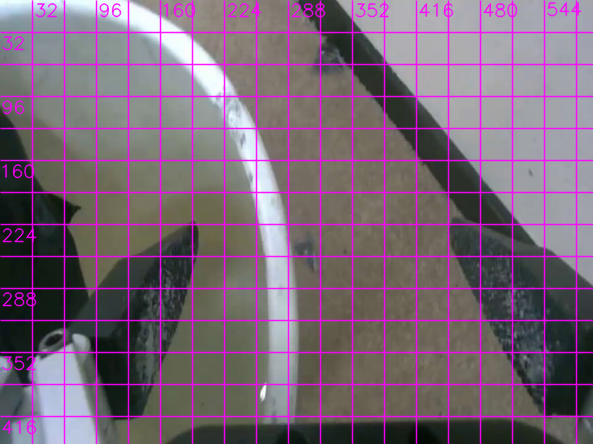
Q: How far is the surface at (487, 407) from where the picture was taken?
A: 12.9 inches
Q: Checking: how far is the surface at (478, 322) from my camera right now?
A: 13.7 inches
